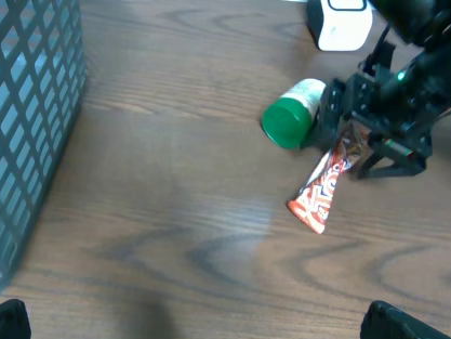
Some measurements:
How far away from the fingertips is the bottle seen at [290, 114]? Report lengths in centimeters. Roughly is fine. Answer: My estimate: 40 cm.
